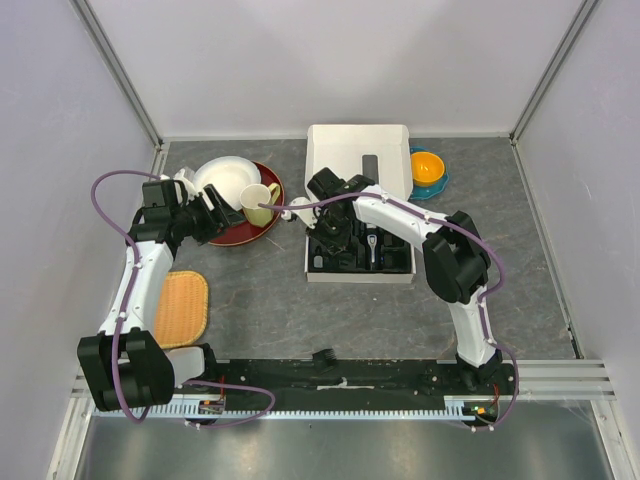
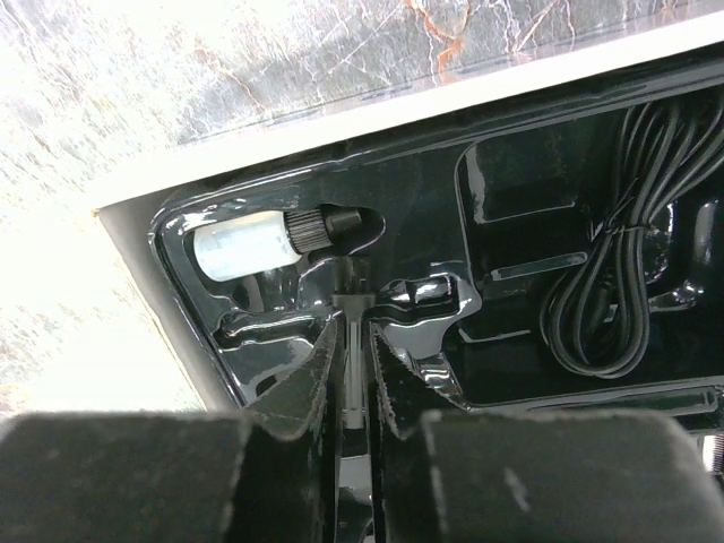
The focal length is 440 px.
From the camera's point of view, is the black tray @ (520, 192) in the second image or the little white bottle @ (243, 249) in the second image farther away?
black tray
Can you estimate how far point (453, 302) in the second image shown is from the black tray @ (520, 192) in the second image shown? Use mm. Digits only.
55
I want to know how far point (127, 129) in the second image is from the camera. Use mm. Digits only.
176
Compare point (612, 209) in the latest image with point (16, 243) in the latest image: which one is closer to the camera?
point (612, 209) in the latest image
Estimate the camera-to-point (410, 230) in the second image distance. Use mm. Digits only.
131
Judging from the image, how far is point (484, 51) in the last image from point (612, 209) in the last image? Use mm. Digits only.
71
